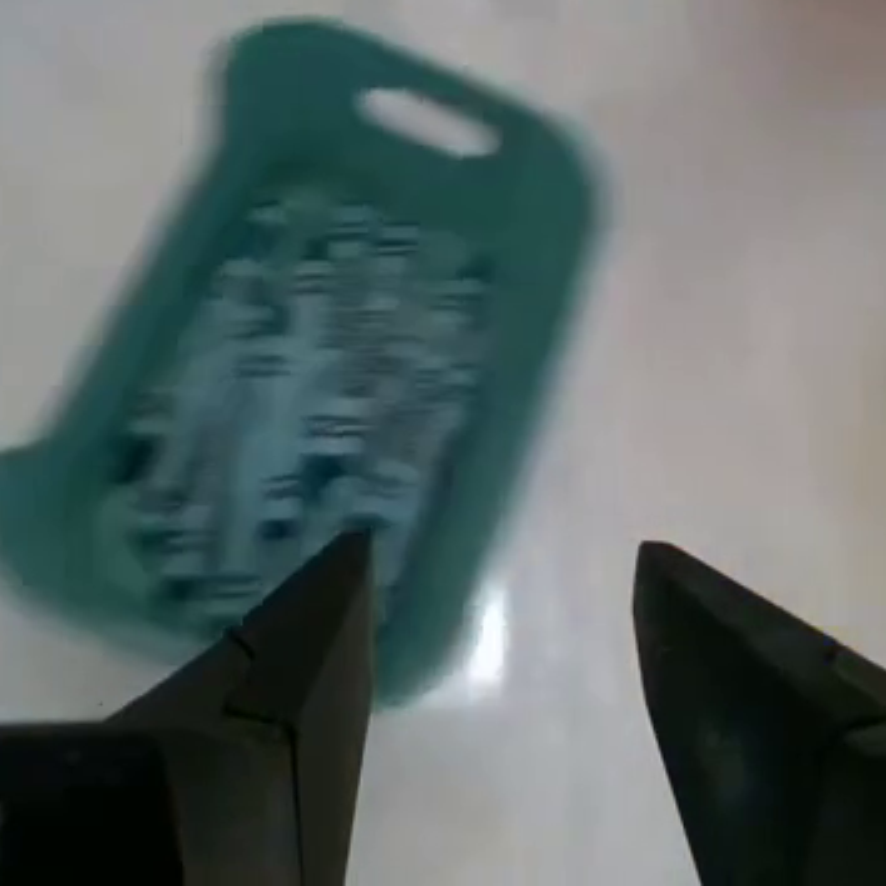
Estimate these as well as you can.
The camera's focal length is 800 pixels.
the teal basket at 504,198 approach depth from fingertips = 142 millimetres
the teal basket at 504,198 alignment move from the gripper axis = 10 millimetres to the right / 40 millimetres up
